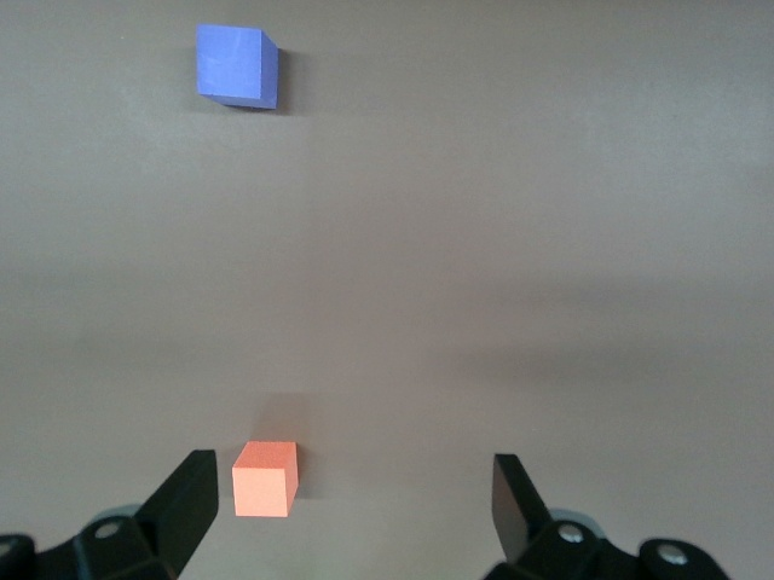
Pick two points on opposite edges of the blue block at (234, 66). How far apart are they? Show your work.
True span ~ 7.5 cm
Endpoints: (197, 66), (277, 66)
Span in pixels = 277 - 197 = 80 px
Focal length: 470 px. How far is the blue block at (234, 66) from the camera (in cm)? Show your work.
Depth = focal length * true span / span in pixels = 470 * 7.5 / 80 = 44.1 cm
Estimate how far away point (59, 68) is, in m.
0.484
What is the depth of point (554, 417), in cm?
56.8
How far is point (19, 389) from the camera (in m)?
0.566
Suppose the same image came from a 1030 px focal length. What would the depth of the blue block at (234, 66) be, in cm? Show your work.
Depth = focal length * true span / span in pixels = 1030 * 7.5 / 80 = 96.6 cm
